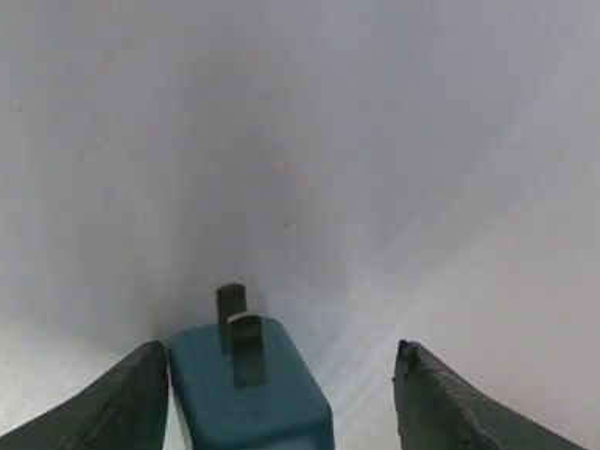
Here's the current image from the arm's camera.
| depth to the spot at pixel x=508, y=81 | 15.3 centimetres |
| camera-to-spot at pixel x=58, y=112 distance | 12.5 centimetres |
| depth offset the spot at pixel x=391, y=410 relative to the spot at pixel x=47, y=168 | 4.7 centimetres |
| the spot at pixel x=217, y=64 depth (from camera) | 13.2 centimetres |
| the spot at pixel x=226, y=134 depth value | 13.7 centimetres |
